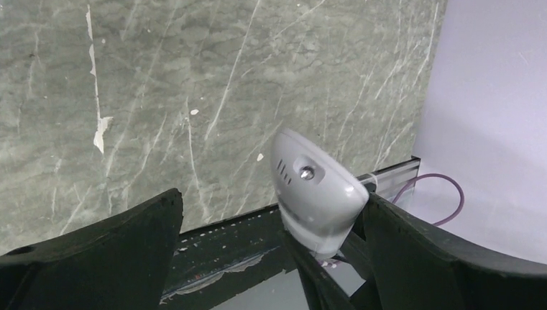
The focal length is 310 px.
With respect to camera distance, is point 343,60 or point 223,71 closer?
point 223,71

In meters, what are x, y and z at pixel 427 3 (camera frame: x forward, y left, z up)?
(0.529, -0.268, 0.264)

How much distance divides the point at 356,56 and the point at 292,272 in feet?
1.142

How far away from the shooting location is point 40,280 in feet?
0.210

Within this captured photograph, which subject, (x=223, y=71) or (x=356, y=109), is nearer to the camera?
(x=223, y=71)

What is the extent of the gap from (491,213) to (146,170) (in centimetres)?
63.4

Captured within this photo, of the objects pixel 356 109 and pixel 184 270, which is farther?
pixel 356 109

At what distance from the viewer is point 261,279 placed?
0.451m

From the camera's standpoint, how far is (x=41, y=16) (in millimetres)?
217

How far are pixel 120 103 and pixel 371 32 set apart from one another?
35.8 centimetres

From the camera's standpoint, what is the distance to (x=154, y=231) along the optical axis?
0.118 m

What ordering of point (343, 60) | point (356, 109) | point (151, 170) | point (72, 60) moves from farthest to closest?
point (356, 109) → point (343, 60) → point (151, 170) → point (72, 60)

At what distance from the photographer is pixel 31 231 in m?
0.252

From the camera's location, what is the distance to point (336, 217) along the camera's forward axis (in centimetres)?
12.4

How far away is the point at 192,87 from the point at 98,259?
0.240m

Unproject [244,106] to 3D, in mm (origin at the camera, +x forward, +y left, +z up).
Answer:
(348, 31, 53)

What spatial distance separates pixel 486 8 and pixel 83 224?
2.305 feet

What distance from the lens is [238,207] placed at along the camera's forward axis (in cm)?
38.8

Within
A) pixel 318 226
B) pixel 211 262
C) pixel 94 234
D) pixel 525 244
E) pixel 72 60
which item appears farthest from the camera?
pixel 525 244

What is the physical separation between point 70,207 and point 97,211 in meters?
0.021

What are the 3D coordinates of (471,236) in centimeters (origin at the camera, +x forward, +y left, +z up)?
(62.8, -41.7, -17.2)

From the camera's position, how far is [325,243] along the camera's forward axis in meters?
0.154

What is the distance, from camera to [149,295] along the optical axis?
0.115m
